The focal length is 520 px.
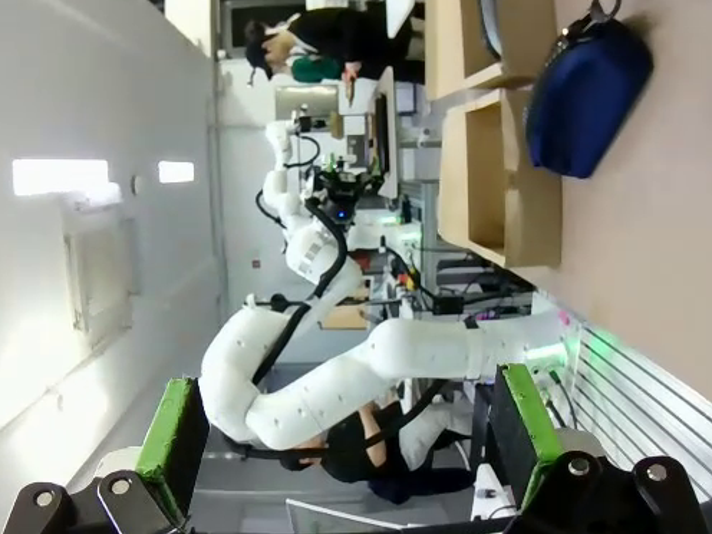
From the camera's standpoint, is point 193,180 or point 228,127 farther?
point 228,127

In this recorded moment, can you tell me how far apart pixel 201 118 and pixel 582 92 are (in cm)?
556.7

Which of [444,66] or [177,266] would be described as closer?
[444,66]

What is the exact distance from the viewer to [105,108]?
3057 millimetres

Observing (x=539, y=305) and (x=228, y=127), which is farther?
(x=228, y=127)

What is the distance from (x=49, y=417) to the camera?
233.3 centimetres

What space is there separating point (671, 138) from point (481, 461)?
7.194 feet

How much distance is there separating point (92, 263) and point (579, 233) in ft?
9.767

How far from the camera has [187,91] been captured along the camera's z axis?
4.943 m

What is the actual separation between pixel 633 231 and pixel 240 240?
6.039 meters

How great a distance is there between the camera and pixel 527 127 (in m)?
0.560

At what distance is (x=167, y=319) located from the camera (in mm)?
4305

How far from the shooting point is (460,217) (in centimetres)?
90.4

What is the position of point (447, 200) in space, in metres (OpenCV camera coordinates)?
(0.175, -0.126, 0.984)

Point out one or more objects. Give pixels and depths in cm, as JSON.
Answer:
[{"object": "navy pouch", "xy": [586, 95], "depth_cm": 48.4}]

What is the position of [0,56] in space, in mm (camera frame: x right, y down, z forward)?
(-1611, -963, 1865)

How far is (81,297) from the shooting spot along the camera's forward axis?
107.54 inches

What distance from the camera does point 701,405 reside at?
0.550 meters
